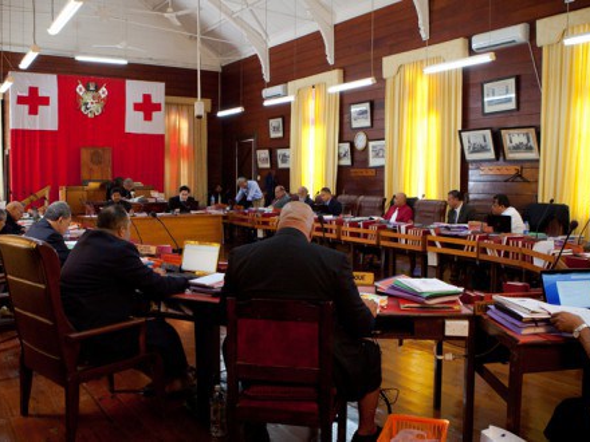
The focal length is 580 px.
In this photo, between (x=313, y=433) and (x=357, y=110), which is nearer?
(x=313, y=433)

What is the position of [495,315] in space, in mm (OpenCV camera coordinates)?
(859, 405, 2499)

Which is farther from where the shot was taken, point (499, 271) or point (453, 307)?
point (499, 271)

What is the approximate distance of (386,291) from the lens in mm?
2846

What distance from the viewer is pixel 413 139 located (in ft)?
30.9

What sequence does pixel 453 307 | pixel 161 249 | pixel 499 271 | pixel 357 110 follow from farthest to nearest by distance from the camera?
1. pixel 357 110
2. pixel 499 271
3. pixel 161 249
4. pixel 453 307

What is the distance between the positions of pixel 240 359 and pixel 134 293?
3.70ft

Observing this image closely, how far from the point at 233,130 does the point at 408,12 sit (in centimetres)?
635

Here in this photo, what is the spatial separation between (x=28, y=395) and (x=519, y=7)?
7.44m

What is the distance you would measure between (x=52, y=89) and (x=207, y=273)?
9991mm

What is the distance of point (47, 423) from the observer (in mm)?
2916

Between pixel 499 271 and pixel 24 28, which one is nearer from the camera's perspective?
pixel 499 271

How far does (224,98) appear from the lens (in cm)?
1489

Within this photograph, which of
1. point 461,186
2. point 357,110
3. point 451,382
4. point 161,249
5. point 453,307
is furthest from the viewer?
point 357,110

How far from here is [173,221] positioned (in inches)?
357

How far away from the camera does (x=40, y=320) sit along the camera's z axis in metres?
2.62

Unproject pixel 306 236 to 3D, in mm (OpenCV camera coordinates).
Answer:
(46, 62, 2341)

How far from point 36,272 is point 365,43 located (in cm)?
881

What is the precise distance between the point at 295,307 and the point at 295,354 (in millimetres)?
180

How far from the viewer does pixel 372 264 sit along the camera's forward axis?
7870 mm

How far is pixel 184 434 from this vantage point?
2804 millimetres

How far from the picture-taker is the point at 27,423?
2912 millimetres

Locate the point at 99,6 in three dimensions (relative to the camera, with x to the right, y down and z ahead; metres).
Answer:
(-4.22, -4.65, 12.46)
